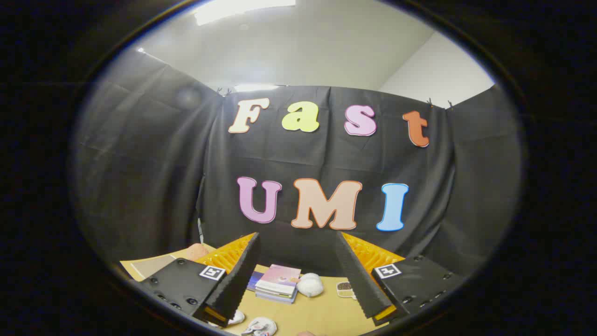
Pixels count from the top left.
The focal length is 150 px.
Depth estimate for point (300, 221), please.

Approximately 0.792 meters.

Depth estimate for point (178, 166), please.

Approximately 0.776 meters.

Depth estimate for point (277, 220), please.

Approximately 0.835 meters.

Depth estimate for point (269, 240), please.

Approximately 0.827 meters.

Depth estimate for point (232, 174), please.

Approximately 0.943 meters.

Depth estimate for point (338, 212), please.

Approximately 0.754 meters.

